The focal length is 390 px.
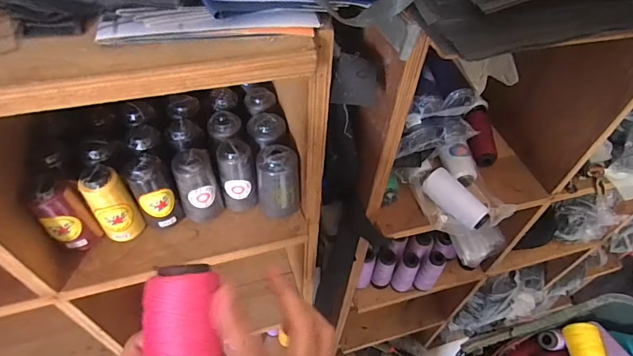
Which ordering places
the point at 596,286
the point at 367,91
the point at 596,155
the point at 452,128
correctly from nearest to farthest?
1. the point at 367,91
2. the point at 452,128
3. the point at 596,155
4. the point at 596,286

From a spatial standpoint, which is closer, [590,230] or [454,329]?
[590,230]

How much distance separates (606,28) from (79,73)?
1.522 ft

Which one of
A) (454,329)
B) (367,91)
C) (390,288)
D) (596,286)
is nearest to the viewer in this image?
(367,91)

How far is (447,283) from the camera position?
2.888 feet

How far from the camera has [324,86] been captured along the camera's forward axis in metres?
0.391

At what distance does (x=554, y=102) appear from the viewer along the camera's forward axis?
61.3 cm

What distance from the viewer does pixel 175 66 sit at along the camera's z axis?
0.303 meters

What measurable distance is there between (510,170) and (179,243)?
1.906 feet

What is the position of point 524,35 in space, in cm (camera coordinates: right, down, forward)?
(18.7, -12.7, 34.6)

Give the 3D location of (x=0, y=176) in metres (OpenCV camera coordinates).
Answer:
(-0.330, -0.001, 0.415)

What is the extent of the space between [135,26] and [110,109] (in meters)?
0.245

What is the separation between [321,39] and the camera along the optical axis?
352 millimetres

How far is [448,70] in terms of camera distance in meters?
0.577

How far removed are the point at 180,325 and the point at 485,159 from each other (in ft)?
1.996

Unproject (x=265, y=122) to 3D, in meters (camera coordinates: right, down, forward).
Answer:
(-0.066, -0.073, 0.519)

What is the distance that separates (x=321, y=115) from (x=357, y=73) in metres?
0.059

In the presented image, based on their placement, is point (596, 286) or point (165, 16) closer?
point (165, 16)

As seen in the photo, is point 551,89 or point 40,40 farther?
point 551,89

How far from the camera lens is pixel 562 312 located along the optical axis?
66.9 cm

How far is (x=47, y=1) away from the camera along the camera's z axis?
31.4 cm

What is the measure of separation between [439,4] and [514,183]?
480 mm

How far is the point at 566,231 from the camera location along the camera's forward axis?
2.885 ft
